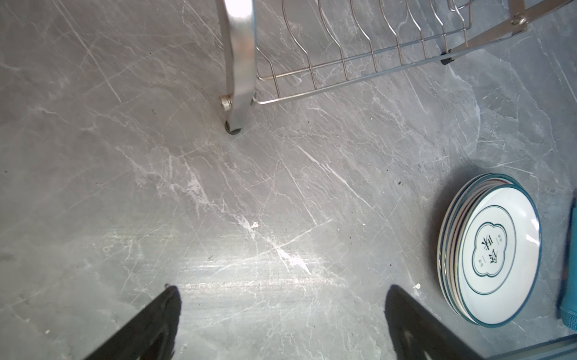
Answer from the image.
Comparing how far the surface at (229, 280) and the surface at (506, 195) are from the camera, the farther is the surface at (506, 195).
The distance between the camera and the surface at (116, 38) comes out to 174 millimeters.
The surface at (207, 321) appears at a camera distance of 206 millimeters.
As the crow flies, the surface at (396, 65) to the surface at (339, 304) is 287 millimeters.
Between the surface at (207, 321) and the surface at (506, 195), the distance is 393 millimeters.
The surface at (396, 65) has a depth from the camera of 274 millimeters.
